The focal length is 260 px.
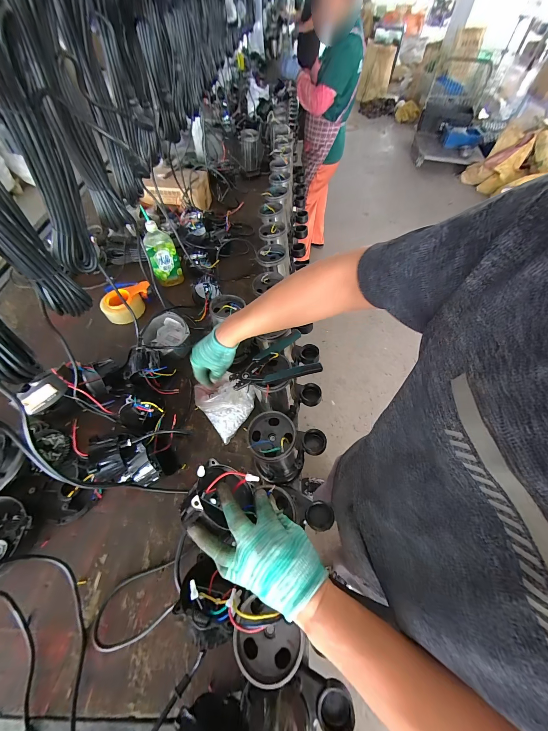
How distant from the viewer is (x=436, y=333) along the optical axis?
0.276m

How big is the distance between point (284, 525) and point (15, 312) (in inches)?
41.79

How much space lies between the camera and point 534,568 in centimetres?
17.6

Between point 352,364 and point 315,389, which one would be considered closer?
point 315,389

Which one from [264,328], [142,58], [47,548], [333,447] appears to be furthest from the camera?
[333,447]

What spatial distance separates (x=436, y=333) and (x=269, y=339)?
1.199 feet

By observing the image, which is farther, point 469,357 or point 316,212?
point 316,212

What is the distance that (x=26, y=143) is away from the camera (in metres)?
0.363

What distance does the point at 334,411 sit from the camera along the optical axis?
1521 millimetres

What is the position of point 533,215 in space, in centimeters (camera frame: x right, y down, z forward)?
(19.3, -11.2, 19.3)

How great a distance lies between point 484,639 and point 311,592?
0.564ft

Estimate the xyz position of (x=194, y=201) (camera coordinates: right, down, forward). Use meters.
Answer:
(-0.331, -0.685, 1.084)

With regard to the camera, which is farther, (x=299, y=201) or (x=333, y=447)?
(x=333, y=447)

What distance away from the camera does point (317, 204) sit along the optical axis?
2012 mm

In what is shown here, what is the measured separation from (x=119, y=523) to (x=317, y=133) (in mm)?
2162

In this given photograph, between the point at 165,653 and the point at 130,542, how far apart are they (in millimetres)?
193

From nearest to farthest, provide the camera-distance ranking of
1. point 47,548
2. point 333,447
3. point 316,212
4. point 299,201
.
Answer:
point 47,548
point 299,201
point 333,447
point 316,212

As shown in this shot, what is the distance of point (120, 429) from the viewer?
674 millimetres

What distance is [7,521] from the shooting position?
1.814ft

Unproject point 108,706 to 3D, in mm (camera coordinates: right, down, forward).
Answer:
(-266, 551, 419)

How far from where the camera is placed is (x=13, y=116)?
13.29 inches

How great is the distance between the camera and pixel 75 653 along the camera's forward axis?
450 millimetres
